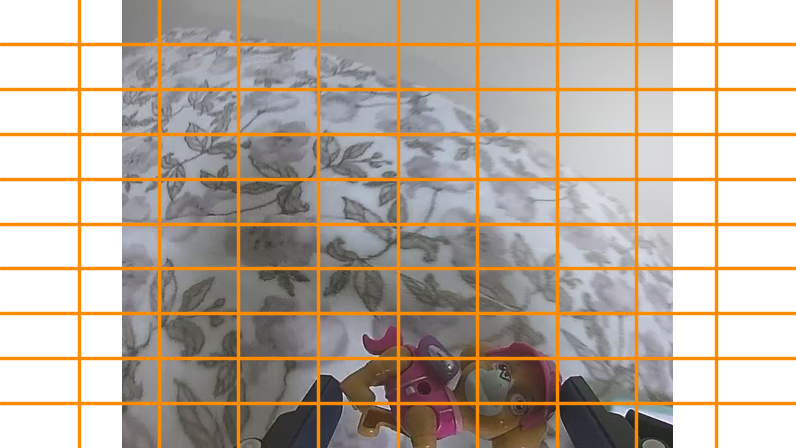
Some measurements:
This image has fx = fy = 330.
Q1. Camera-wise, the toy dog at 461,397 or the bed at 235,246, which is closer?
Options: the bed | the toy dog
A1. the toy dog

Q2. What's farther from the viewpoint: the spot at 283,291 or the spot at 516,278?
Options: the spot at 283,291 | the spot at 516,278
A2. the spot at 516,278

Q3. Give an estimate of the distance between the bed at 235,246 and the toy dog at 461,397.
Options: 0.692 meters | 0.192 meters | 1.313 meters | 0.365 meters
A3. 0.192 meters

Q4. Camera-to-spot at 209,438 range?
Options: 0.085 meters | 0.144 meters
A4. 0.144 meters

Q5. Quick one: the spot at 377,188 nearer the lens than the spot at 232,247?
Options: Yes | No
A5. No

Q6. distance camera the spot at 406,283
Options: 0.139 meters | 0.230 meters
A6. 0.230 meters

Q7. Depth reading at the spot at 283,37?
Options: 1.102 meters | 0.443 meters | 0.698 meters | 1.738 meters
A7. 0.443 meters

